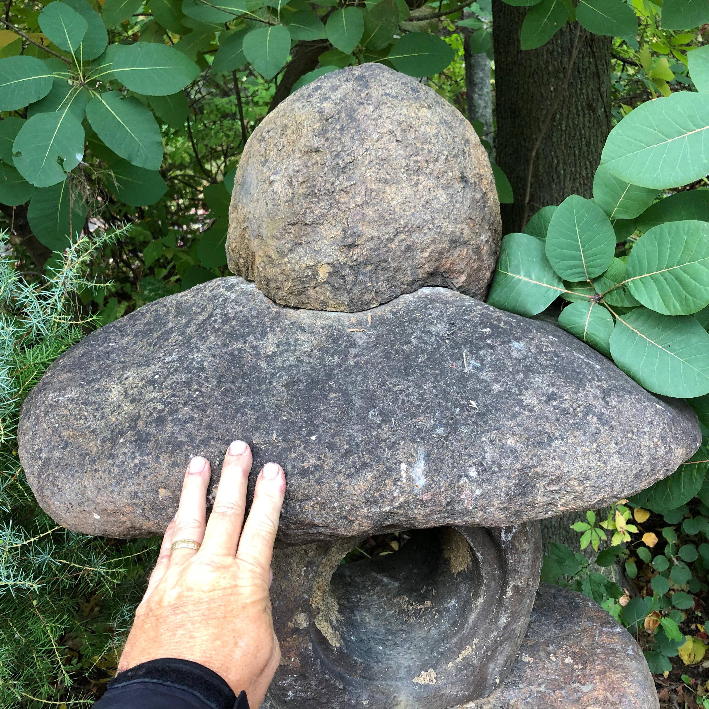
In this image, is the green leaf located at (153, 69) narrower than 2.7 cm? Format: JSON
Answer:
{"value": false}
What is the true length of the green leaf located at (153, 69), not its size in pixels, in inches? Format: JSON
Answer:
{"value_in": 3}
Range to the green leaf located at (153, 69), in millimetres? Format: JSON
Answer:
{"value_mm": 864}
